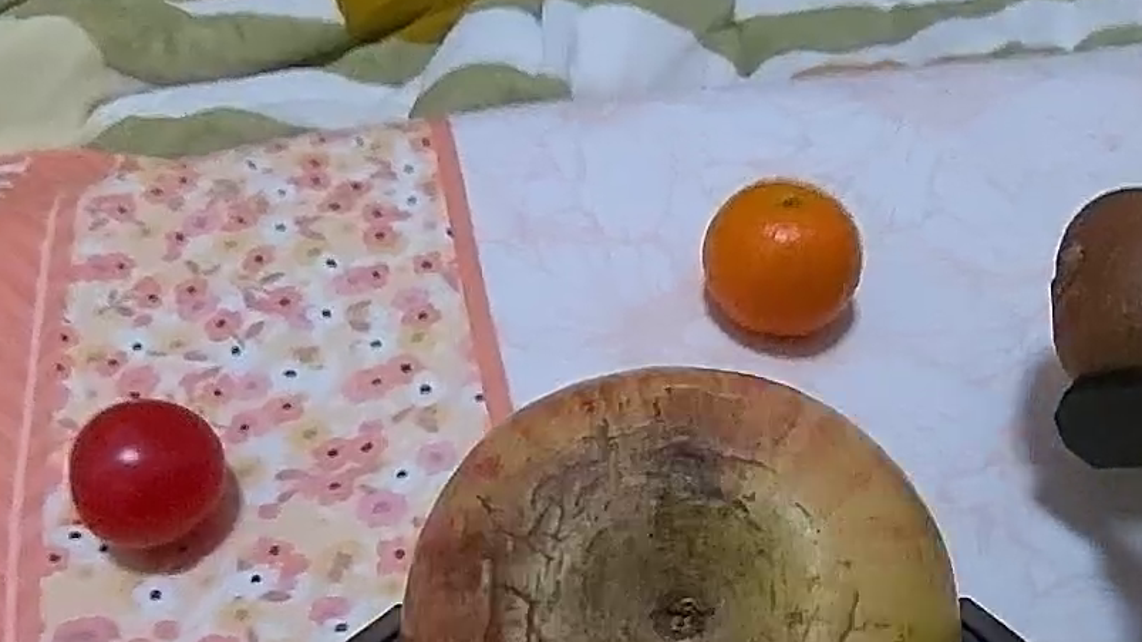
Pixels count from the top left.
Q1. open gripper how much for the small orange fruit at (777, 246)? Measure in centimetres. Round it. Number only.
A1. 4

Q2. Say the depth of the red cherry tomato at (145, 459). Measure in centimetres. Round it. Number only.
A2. 19

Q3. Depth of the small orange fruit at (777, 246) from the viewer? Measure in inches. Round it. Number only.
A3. 9

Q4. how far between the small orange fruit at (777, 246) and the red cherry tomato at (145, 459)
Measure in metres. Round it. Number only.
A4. 0.14

